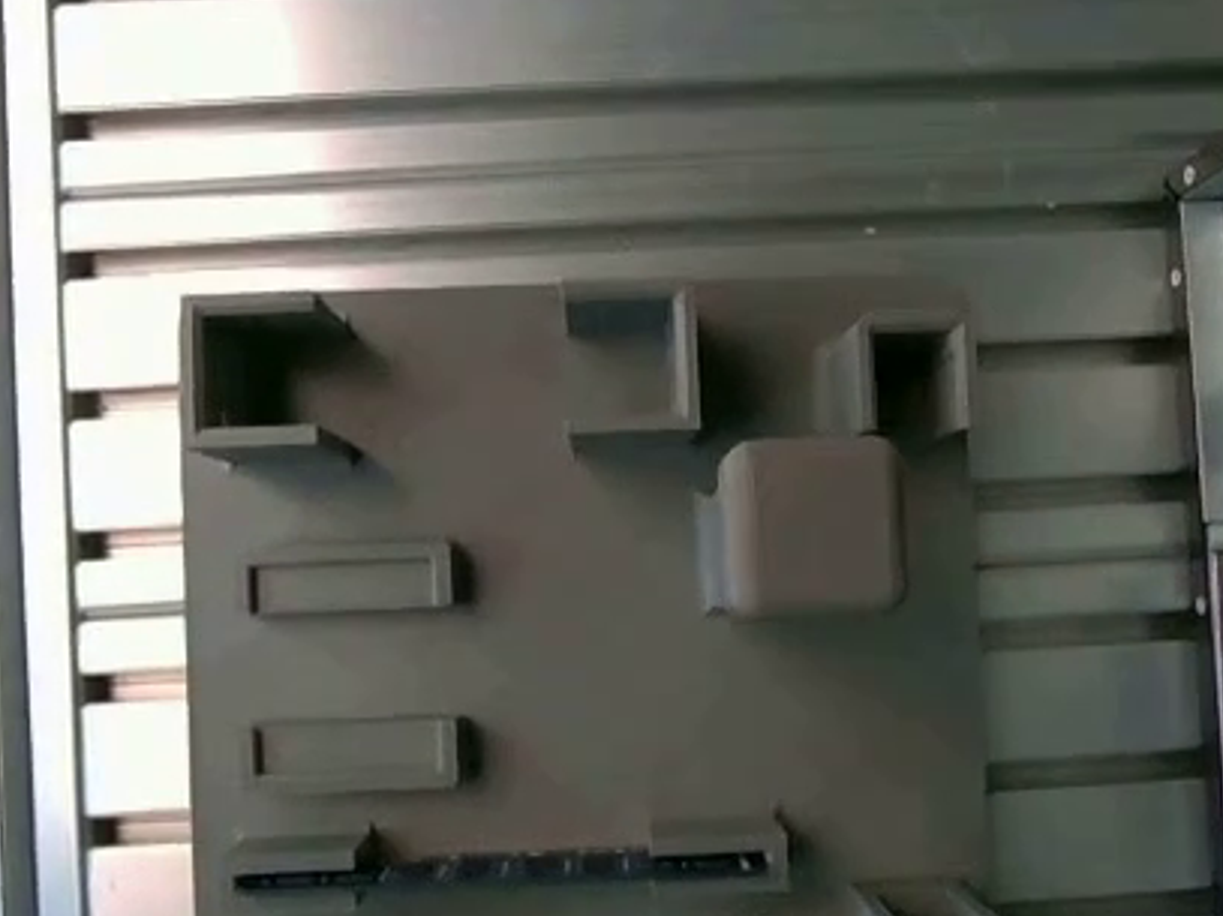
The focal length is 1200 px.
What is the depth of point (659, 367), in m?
0.33
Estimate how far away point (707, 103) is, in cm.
33.9
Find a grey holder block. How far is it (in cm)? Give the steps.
Position in the image: (250, 346)
Opposite edges: (265, 295), (269, 460)
Span in the image = sqrt((269 - 265)^2 + (460 - 295)^2) = 165 px
True span: about 4.1 cm
Distance = focal length * true span / span in the image = 1200 * 4.1 / 165 = 29.8 cm
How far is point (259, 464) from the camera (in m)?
0.32
